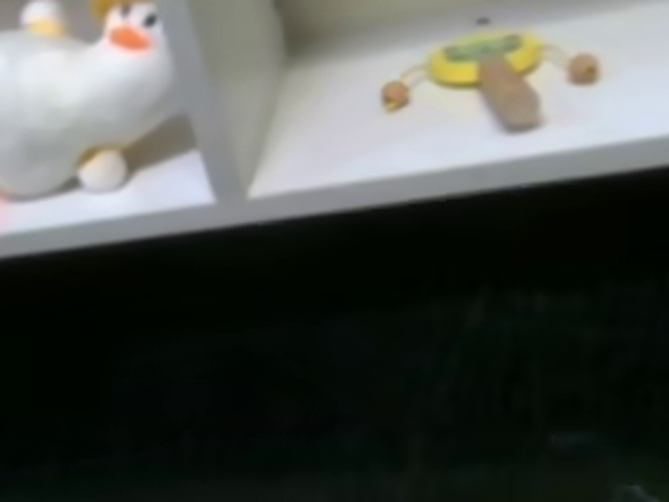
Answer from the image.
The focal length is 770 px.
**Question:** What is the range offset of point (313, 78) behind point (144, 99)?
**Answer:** 74 mm

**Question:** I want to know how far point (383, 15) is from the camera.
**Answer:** 483 mm

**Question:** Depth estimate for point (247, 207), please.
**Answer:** 335 mm

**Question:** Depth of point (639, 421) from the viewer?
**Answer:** 297 mm

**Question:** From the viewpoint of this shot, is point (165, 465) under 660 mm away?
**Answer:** yes

